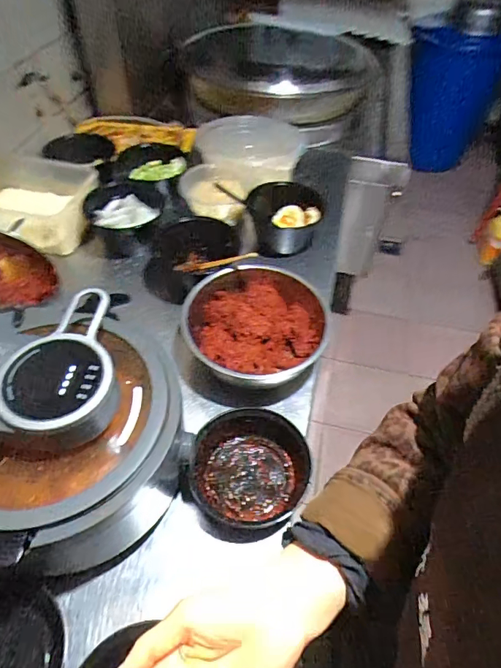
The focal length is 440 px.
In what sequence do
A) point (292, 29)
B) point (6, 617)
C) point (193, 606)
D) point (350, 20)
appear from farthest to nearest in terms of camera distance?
point (350, 20), point (292, 29), point (6, 617), point (193, 606)

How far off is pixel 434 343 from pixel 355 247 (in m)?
0.922

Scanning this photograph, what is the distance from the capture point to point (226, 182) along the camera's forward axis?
109.3 cm

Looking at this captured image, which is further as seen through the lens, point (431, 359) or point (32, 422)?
point (431, 359)

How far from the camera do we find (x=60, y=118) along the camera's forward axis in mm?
1223

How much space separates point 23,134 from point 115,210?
354mm

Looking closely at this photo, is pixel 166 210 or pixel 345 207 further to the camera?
pixel 345 207

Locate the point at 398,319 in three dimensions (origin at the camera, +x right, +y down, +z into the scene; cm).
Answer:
(74.6, -7.2, 222.7)

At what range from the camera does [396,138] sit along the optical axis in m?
1.994

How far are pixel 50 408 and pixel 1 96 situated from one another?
2.840 ft

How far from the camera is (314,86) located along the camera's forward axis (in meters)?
1.329

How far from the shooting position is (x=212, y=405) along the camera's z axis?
0.730m

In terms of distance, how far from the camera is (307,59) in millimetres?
1339

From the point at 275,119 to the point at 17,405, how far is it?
1.139 meters

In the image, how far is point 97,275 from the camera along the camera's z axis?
946 mm

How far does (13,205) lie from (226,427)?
0.853 metres

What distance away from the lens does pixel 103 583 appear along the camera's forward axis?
0.554 meters

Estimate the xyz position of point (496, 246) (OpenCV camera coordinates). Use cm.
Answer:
(124.5, -44.2, 223.7)

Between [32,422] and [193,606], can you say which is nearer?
[193,606]

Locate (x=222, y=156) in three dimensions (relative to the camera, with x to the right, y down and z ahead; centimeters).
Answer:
(-6.9, -43.4, 107.9)

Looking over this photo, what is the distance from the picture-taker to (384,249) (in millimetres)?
2549

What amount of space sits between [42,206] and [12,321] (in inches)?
25.94

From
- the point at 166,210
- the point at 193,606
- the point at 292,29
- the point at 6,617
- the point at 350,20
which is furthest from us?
the point at 350,20
